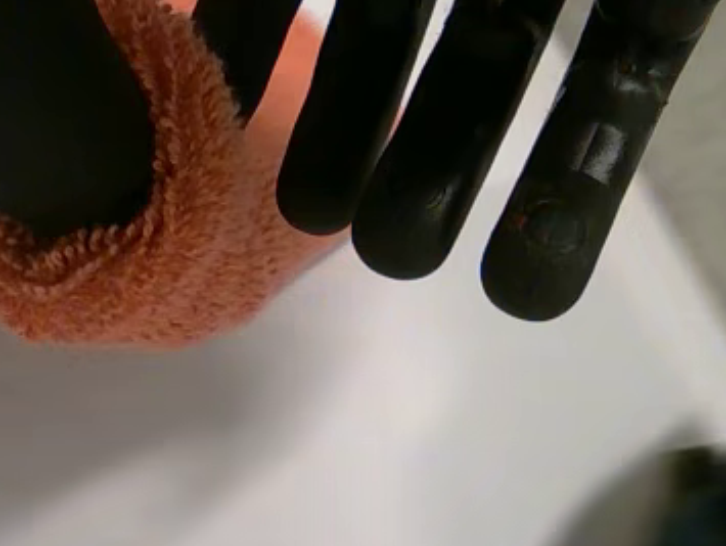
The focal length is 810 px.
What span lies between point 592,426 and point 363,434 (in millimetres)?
144

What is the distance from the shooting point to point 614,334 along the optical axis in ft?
1.333

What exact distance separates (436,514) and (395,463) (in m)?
0.021

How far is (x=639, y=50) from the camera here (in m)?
0.120

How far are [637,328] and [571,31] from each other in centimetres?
27.8

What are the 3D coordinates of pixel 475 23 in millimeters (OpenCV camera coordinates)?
(18, -40, 133)

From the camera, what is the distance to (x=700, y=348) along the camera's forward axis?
0.509 m

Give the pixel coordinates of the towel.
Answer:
[152, 221]

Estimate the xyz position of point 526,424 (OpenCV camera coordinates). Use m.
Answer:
(0.059, 0.056, 0.301)

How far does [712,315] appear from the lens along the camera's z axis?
1.876ft

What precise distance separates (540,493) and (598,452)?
5.6cm

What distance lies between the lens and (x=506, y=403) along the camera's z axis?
29.5 centimetres

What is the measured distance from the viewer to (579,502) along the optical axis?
0.303m

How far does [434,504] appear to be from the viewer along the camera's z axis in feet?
0.791

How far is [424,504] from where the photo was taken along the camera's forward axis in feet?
0.781
